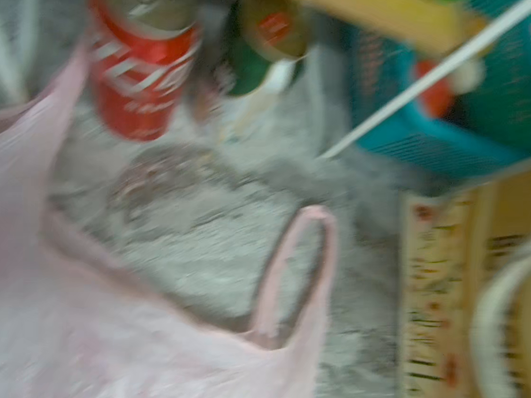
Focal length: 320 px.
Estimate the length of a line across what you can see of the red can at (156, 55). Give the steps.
Real size ≈ 6.5 cm
Endpoints: (91, 58), (195, 54)
Size in pixels = √((195 - 91)² + (58 - 54)²) = 104 px
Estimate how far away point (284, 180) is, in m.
0.331
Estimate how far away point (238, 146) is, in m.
0.317
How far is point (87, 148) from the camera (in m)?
0.258
